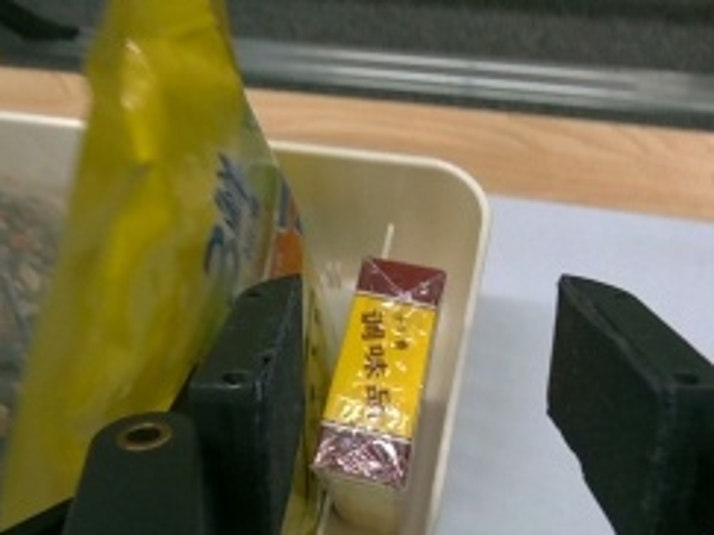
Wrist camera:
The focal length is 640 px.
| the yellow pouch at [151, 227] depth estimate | 11 centimetres |
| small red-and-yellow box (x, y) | [377, 374] |
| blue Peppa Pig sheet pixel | not in frame |
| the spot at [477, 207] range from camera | 22 centimetres |
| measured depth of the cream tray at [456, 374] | 19 centimetres |
